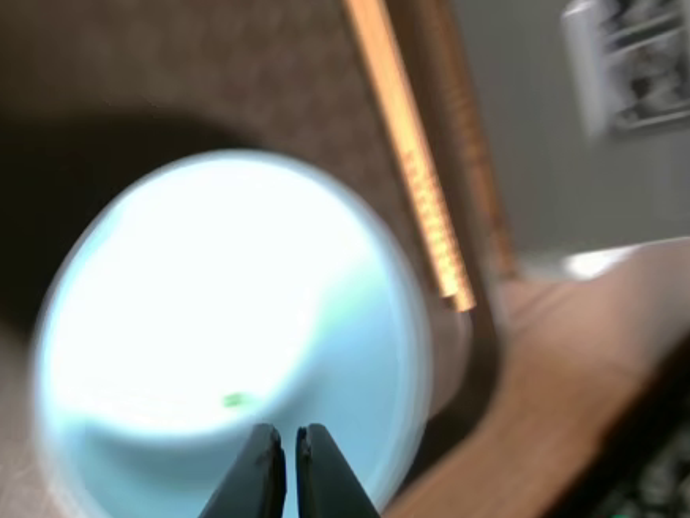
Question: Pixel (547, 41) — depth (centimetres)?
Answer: It's 24.0 centimetres away.

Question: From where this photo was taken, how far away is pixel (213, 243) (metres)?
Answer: 0.176 metres from the camera.

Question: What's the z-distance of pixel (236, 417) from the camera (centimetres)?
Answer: Pixel (236, 417) sits about 18.7 centimetres away.

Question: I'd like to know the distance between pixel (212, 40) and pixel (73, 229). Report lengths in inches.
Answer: I'd say 3.5 inches.

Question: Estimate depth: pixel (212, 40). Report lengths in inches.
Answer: That's 7.5 inches.

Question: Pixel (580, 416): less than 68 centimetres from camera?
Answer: Yes

